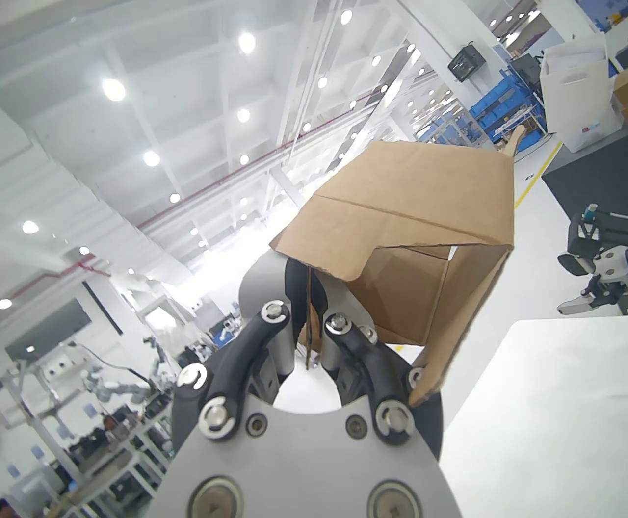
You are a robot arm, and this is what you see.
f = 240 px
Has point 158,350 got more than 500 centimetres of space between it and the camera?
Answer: No
